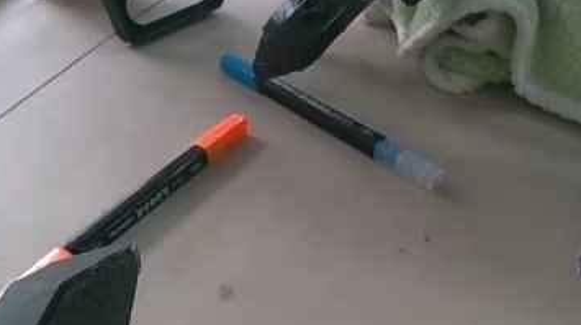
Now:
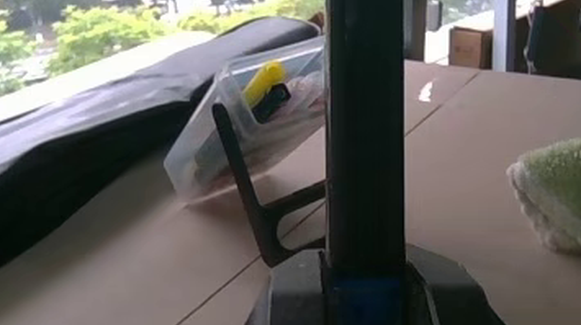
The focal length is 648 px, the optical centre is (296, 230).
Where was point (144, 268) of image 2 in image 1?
[4, 48]
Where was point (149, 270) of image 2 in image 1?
[9, 49]
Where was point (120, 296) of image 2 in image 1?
out of view
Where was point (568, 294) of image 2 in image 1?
[375, 54]
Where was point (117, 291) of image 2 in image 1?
out of view
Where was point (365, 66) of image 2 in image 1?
moved
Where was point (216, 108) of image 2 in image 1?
out of view
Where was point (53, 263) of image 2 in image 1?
out of view
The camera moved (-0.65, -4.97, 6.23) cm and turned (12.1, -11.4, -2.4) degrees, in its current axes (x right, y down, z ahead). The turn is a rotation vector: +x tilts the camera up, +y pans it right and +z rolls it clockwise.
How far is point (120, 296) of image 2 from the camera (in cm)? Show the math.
Match in image 1: out of view, so can't triangulate
Depth by eye ≈ 33.1 cm
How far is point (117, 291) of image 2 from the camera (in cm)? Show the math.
Match in image 1: out of view, so can't triangulate
Depth by eye ≈ 33.4 cm
